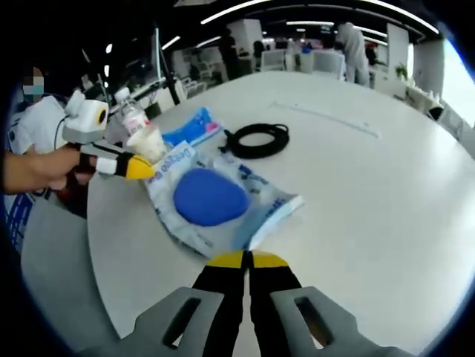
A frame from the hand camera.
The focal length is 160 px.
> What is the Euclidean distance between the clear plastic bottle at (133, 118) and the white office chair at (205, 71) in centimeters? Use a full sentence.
The segment joining the clear plastic bottle at (133, 118) and the white office chair at (205, 71) has a length of 423.6 centimeters.
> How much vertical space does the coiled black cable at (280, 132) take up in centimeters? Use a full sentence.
The coiled black cable at (280, 132) rises 1.6 centimeters from the table.
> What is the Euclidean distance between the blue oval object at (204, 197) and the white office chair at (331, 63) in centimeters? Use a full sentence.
The estimated distance from the white office chair at (331, 63) to the blue oval object at (204, 197) is 216.7 centimeters.
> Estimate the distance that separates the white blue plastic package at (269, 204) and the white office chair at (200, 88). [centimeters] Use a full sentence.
The real-world distance between the white blue plastic package at (269, 204) and the white office chair at (200, 88) is approximately 230.6 centimeters.
